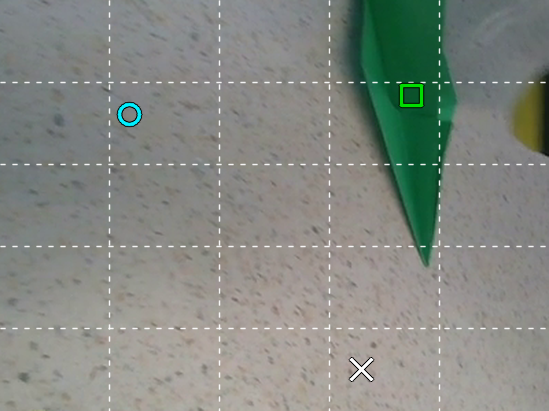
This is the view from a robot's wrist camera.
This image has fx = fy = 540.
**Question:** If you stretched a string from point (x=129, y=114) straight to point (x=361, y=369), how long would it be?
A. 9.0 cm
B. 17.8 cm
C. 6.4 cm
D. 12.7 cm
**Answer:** B

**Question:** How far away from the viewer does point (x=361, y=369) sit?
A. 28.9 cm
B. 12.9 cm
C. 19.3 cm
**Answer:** A

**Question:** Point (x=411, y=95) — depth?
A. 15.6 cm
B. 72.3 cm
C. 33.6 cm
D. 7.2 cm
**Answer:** C

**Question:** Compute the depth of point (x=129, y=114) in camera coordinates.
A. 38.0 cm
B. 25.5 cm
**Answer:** B

